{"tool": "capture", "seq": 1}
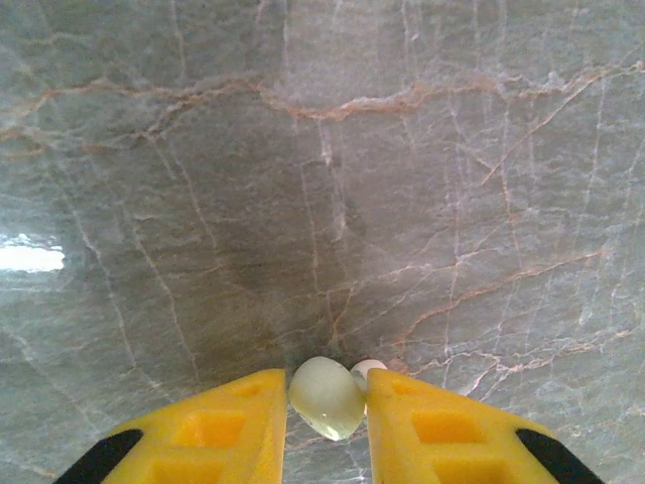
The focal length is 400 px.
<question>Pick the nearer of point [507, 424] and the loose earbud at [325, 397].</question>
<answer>point [507, 424]</answer>
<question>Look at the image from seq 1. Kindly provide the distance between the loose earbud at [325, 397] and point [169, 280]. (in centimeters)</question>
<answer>4.1</answer>
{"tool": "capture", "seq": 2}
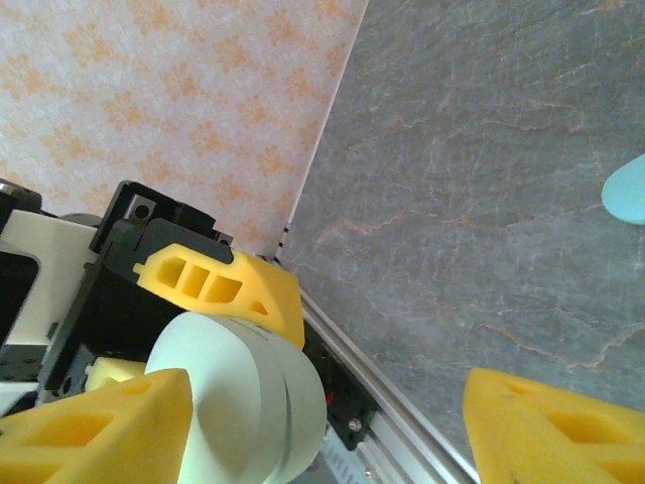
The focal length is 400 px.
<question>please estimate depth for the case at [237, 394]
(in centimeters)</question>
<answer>9.1</answer>
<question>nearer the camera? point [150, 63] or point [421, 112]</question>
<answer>point [421, 112]</answer>
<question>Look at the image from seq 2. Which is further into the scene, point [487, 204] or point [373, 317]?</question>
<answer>point [373, 317]</answer>
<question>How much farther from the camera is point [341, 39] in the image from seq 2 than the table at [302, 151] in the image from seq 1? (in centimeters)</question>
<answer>63.3</answer>
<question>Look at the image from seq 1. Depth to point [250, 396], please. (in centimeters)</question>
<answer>7.6</answer>
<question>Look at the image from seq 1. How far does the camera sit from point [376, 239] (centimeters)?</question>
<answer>8.4</answer>
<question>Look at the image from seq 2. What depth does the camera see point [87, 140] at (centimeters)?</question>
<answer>57.1</answer>
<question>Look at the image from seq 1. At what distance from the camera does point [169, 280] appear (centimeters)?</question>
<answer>7.4</answer>
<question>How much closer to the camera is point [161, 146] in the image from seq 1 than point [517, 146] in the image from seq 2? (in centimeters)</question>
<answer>29.7</answer>
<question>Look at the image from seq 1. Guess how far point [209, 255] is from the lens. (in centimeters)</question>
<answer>7.4</answer>
